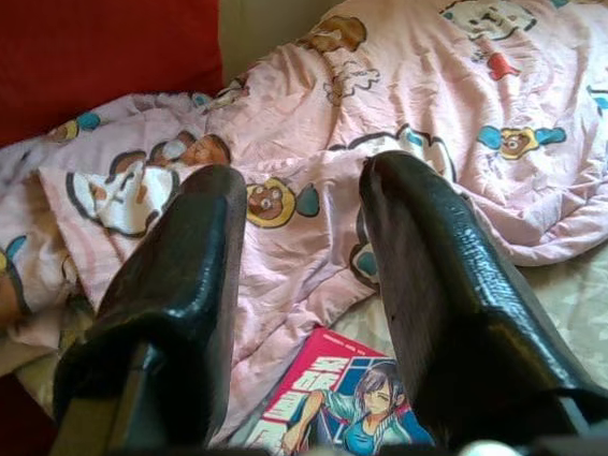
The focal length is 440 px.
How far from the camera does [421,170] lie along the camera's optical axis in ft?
0.276

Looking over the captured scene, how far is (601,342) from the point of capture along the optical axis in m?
0.433

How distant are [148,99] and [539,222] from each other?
673 millimetres

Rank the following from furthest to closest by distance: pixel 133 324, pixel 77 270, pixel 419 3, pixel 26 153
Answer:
pixel 419 3, pixel 26 153, pixel 77 270, pixel 133 324

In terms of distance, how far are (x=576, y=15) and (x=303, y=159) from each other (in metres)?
0.688

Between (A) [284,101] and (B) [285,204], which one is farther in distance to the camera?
(A) [284,101]

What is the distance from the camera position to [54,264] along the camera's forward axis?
49.2cm

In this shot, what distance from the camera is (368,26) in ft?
2.998

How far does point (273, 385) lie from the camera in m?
0.424

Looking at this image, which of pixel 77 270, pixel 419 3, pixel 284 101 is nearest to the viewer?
pixel 77 270

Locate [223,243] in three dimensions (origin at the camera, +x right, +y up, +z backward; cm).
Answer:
(-1.3, -0.2, -7.0)

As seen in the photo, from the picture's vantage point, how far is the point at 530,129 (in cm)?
63.4

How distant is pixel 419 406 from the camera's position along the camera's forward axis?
0.282ft

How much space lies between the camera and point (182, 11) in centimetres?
72.6

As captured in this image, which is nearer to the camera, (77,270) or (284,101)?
(77,270)

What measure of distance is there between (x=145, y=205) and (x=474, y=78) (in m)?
0.569

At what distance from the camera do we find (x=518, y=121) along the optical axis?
25.46 inches

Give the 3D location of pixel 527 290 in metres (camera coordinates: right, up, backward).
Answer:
(0.037, -0.010, -0.071)

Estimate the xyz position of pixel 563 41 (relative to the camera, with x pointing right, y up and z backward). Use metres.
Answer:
(0.479, 0.345, -0.792)

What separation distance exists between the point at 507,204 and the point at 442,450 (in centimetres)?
52.3

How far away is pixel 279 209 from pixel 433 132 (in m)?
0.277

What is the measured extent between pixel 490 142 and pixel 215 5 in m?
0.537

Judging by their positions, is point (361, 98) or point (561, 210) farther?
point (361, 98)
